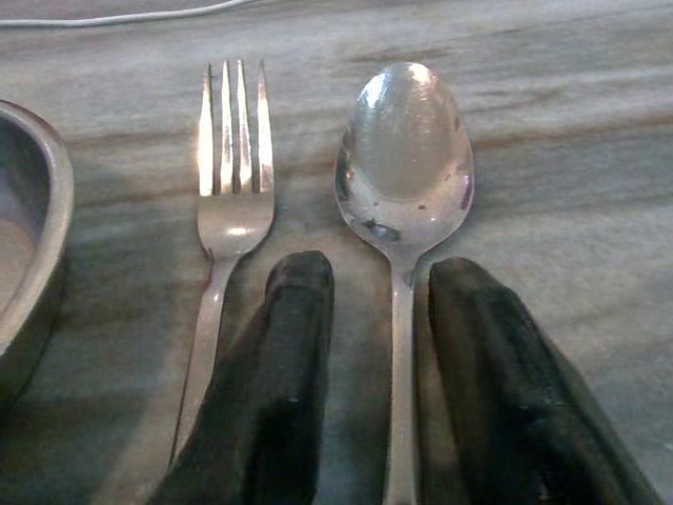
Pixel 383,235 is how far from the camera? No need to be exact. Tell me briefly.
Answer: Somewhere near 12 centimetres.
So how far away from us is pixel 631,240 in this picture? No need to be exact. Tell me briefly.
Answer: Roughly 11 centimetres from the viewpoint.
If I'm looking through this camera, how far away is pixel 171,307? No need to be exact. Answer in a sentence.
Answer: I'd estimate 10 centimetres.
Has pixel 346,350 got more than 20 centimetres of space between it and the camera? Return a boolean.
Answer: False
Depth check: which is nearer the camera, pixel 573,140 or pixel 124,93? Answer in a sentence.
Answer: I'd say pixel 573,140.
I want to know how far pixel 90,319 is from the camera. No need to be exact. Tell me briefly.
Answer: Roughly 10 centimetres from the viewpoint.
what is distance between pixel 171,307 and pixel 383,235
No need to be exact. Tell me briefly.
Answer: Around 6 centimetres, point to point.
